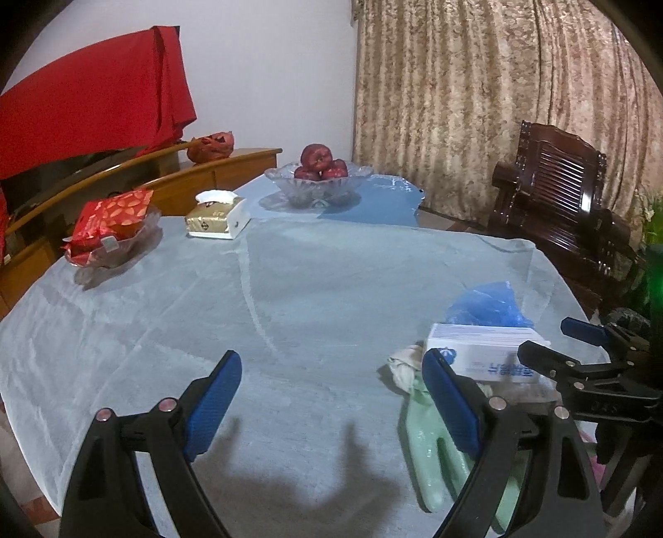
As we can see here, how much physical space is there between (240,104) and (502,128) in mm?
1886

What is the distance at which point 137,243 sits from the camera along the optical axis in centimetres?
39.0

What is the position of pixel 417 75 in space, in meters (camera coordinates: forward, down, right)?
(1.510, -1.730, 0.717)

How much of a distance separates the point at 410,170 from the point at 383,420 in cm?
223.8

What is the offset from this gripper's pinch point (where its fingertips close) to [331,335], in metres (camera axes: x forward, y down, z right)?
(0.132, 0.022, 0.001)

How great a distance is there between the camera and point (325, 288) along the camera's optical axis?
1.075ft

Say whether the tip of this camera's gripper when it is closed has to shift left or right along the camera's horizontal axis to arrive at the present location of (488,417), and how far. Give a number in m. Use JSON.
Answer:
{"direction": "right", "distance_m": 0.052}

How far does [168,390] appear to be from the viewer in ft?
0.636

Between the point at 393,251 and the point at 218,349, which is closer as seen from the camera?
the point at 218,349

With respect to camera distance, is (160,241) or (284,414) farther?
(160,241)

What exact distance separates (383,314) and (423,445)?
0.520 feet

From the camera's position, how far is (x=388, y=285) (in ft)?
1.092

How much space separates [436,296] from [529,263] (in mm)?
214

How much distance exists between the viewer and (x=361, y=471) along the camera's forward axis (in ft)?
0.483

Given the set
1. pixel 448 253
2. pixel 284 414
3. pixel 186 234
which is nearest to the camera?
pixel 284 414

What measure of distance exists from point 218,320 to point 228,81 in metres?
1.693

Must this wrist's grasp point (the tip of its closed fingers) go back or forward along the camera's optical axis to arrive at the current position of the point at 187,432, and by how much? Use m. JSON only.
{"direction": "back", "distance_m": 0.069}

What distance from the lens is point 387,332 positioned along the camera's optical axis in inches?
10.42

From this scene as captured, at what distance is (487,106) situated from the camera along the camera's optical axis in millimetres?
1309

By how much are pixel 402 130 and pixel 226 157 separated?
1.552m

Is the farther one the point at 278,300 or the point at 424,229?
the point at 424,229

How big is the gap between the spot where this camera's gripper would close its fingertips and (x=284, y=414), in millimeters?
103

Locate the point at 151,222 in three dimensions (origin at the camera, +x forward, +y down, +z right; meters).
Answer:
(0.416, -0.123, -0.372)

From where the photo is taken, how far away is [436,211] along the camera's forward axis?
6.683 ft

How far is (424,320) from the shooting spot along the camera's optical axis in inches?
10.94

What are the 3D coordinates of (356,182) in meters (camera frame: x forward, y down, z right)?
(0.549, -0.227, 0.058)

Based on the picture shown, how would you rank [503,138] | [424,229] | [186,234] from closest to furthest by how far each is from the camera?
1. [424,229]
2. [186,234]
3. [503,138]
